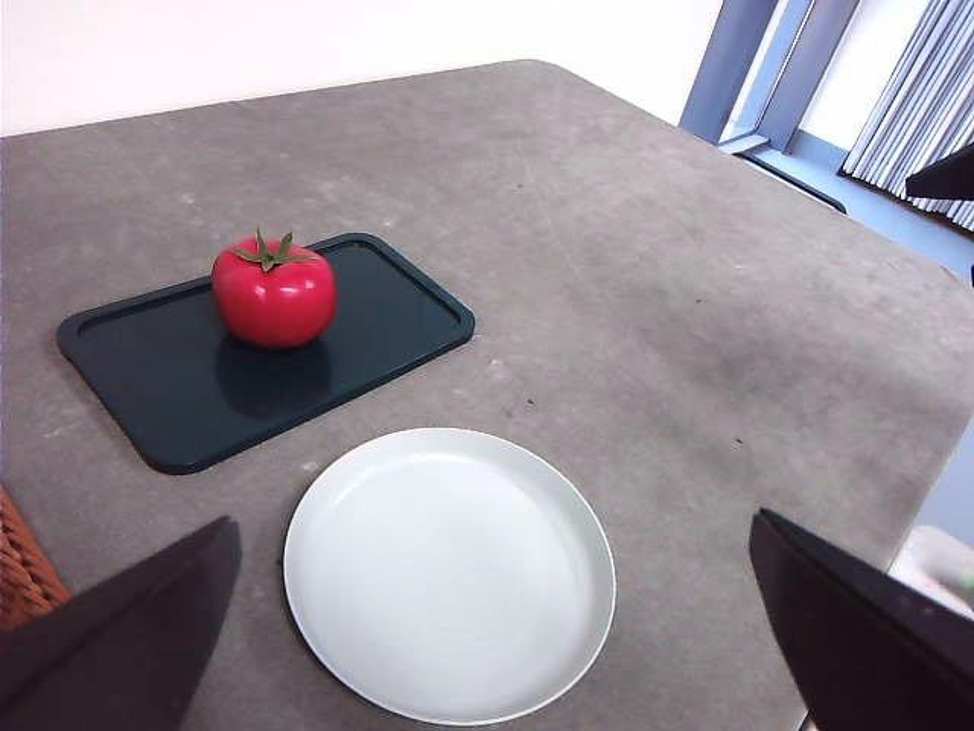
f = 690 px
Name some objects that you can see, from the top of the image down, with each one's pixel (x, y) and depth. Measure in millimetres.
1. red tomato: [268, 293]; 465 mm
2. black tray: [189, 396]; 456 mm
3. white plate: [439, 574]; 397 mm
4. brown wicker basket: [31, 588]; 283 mm

